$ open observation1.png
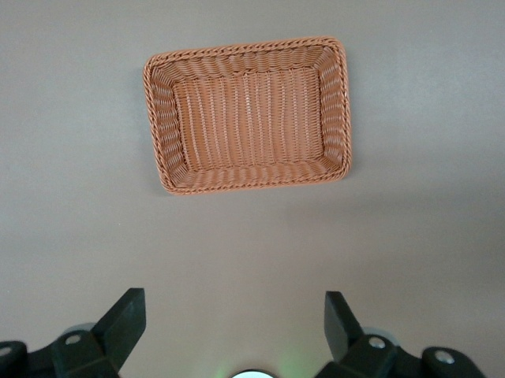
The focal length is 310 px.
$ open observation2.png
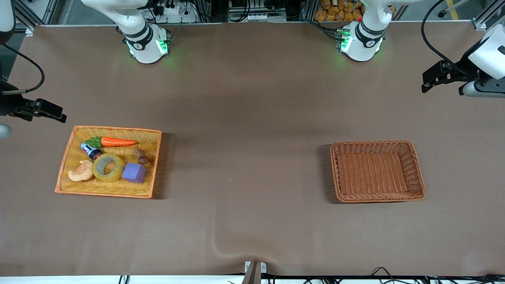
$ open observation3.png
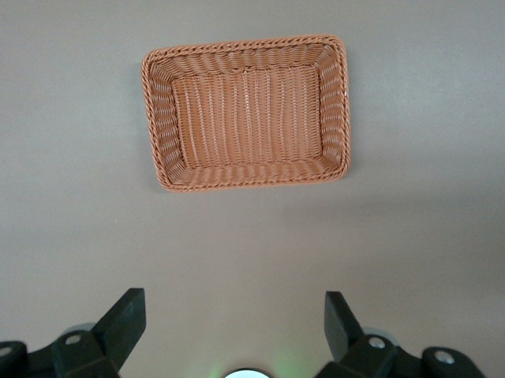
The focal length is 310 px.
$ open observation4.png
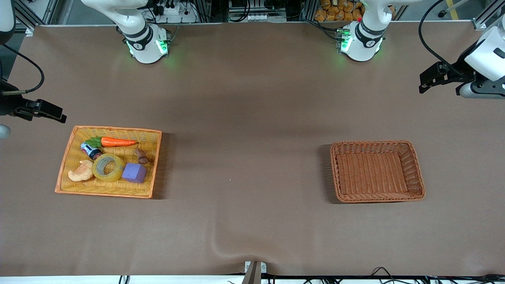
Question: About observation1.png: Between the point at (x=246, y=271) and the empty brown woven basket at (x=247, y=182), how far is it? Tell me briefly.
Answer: Somewhere around 20.7 cm.

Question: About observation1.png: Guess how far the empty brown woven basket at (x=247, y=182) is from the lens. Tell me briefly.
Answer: 56.1 cm or so.

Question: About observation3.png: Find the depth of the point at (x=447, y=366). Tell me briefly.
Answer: Somewhere near 9.1 cm.

